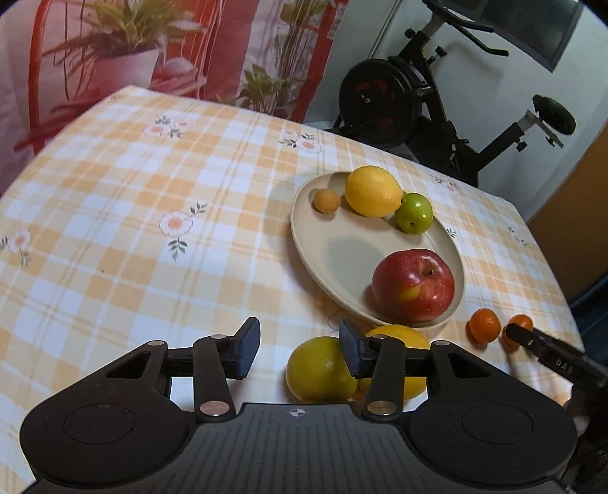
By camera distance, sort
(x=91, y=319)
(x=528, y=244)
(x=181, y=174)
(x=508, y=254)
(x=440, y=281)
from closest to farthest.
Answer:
(x=91, y=319) → (x=440, y=281) → (x=181, y=174) → (x=508, y=254) → (x=528, y=244)

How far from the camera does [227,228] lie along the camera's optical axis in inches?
9.93

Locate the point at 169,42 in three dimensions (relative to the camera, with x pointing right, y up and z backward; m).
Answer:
(-0.258, 0.434, -0.407)

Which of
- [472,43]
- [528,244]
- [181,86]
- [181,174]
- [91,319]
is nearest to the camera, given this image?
[91,319]

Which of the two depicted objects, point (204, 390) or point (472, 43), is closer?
point (204, 390)

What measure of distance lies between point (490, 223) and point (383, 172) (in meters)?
0.29

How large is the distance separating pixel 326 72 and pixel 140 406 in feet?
5.23

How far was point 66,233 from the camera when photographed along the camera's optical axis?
196 mm

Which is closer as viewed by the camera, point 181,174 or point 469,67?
point 181,174

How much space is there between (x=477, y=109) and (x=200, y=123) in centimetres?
137.2

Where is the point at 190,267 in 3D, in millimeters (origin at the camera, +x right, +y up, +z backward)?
(-86, -8, -218)

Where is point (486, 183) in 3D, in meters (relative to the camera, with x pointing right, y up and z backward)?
(0.977, 0.383, -1.200)

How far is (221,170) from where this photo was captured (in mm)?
300

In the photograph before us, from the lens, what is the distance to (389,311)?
212 mm

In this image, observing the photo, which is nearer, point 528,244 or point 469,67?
point 528,244

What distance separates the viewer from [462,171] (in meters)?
1.04

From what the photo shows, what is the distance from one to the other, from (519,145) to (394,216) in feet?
3.32

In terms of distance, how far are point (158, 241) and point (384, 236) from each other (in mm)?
227

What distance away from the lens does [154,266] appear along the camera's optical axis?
0.683 feet

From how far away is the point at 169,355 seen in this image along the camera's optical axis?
90mm

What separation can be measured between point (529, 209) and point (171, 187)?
1.53 m

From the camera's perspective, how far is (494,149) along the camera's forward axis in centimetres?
89.3

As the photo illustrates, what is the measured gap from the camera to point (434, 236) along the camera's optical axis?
313mm
